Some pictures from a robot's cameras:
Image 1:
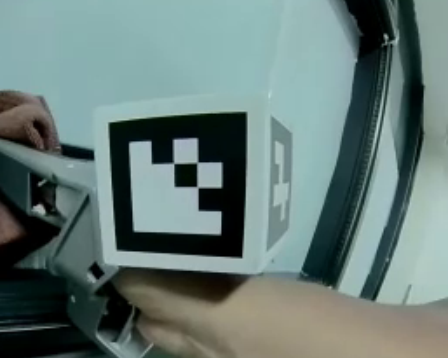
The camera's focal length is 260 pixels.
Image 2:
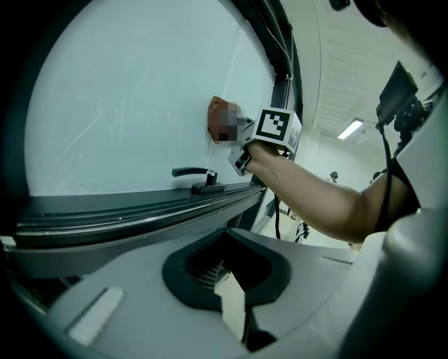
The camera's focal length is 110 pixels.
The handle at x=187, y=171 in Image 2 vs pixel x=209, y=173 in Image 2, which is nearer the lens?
the handle at x=187, y=171 in Image 2

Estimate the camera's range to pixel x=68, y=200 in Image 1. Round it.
11 cm

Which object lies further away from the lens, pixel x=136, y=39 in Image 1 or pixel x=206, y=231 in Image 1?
pixel x=136, y=39 in Image 1

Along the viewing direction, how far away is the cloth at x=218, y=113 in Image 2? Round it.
25 cm

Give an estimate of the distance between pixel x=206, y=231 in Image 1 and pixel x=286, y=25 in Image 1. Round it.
50 cm

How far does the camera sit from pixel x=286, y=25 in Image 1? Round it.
47 cm

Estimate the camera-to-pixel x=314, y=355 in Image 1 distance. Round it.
11 cm

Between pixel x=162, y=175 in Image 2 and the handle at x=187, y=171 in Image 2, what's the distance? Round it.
6 cm

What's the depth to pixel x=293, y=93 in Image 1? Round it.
51 cm

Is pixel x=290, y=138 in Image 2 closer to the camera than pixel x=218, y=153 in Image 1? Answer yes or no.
no

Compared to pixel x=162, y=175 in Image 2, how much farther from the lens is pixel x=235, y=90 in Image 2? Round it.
8 cm

